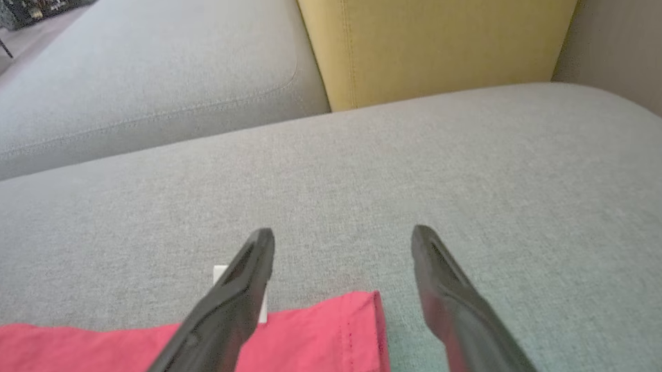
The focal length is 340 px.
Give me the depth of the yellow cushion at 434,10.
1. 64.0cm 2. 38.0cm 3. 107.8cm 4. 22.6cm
2.
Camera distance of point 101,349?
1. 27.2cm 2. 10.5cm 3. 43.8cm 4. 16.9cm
4.
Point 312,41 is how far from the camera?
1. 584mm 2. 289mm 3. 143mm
1.
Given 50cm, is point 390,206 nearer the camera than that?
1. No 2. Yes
2.
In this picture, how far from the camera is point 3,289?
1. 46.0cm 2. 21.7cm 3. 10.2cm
2.
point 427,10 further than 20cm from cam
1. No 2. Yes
2.
